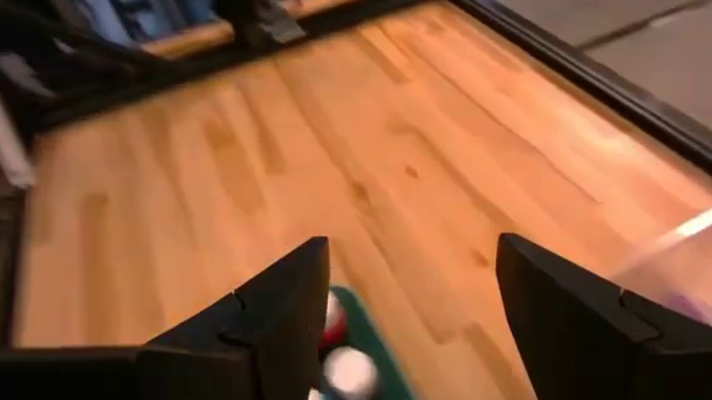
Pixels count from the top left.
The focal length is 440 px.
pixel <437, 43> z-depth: 706mm
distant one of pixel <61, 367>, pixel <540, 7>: pixel <540, 7>
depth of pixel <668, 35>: 2064mm
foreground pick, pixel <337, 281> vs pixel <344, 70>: pixel <337, 281>
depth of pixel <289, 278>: 82mm
